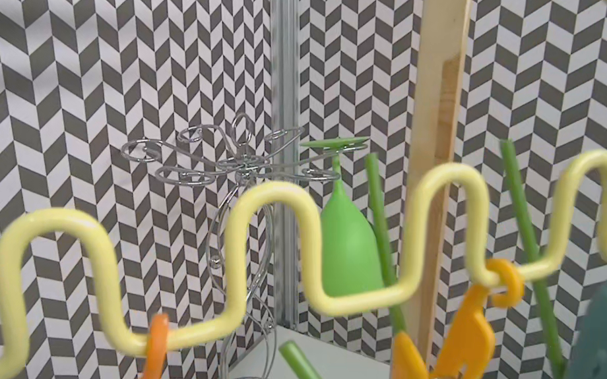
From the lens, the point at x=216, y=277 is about 0.596 m away.
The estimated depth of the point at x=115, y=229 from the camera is 0.431 m.
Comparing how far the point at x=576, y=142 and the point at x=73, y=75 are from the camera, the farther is the point at x=576, y=142.
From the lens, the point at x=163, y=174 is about 0.479 m away.
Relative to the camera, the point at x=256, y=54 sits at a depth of 0.602 m.
